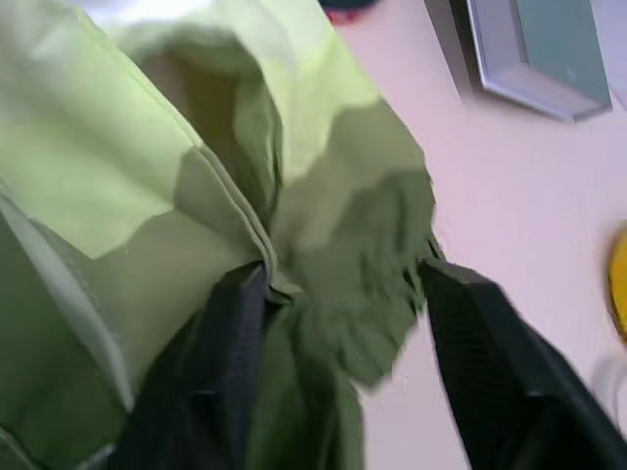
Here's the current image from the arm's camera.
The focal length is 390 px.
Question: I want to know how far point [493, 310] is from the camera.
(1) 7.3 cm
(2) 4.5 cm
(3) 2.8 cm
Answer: 1

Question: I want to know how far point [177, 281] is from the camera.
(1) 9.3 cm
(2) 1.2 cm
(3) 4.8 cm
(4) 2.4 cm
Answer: 1

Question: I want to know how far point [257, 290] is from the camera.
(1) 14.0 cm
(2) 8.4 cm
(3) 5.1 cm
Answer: 2

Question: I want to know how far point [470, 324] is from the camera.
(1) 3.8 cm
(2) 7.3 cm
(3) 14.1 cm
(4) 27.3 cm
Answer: 2

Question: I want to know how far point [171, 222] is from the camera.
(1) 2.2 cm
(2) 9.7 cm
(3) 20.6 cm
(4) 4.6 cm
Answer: 2

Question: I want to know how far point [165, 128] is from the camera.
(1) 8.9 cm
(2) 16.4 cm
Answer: 1

